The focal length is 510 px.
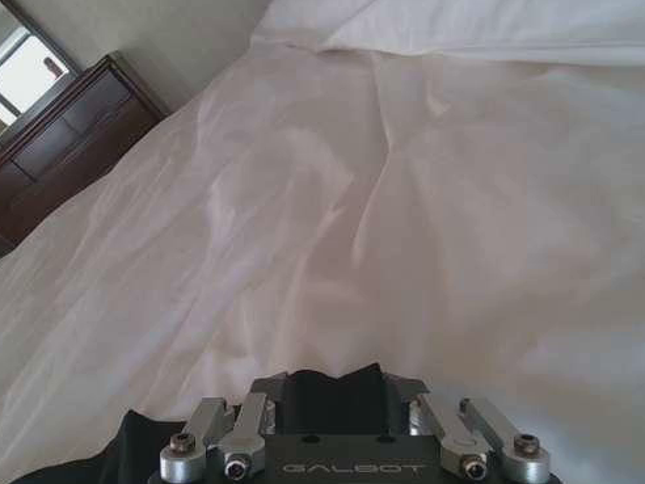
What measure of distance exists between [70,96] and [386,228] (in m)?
2.81

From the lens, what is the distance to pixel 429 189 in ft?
0.92

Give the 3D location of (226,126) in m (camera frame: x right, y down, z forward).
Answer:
(-0.134, -0.159, 0.716)

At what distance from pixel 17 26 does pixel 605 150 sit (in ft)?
11.17

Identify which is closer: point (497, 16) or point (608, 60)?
point (608, 60)

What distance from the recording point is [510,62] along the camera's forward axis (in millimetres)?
392

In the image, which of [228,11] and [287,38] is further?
[228,11]

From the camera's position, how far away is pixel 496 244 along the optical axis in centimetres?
22.3

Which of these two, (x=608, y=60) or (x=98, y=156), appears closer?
(x=608, y=60)

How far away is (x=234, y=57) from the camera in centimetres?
322.3

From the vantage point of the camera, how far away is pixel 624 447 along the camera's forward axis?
141 millimetres

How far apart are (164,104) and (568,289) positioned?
3.34 m

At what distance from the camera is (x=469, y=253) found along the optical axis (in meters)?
0.23

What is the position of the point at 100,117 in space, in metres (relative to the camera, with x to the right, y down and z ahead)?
(-1.170, -0.654, 2.704)

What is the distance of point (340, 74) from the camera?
65.0cm

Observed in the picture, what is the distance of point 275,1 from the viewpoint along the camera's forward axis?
121.6 centimetres

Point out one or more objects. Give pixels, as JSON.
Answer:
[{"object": "black sleeve", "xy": [337, 399]}]

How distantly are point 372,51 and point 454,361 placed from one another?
532 mm
